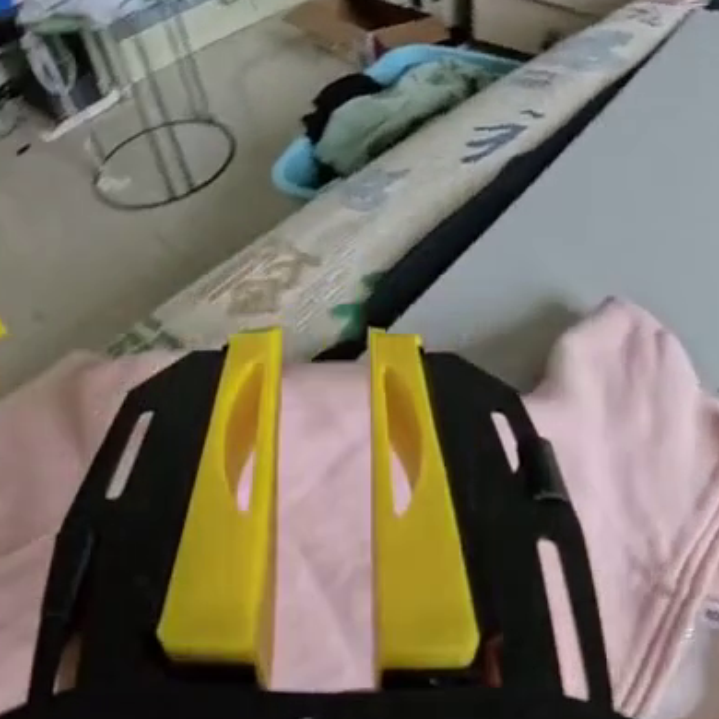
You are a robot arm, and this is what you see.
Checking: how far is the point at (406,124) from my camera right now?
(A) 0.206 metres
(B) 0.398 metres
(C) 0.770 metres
(C) 0.770 metres
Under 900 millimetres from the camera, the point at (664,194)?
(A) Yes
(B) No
(A) Yes
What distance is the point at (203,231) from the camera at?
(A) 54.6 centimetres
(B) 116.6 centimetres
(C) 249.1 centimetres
(B) 116.6 centimetres
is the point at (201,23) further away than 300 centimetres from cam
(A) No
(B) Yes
(A) No
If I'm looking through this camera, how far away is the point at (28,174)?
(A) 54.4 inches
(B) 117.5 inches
(A) 54.4 inches
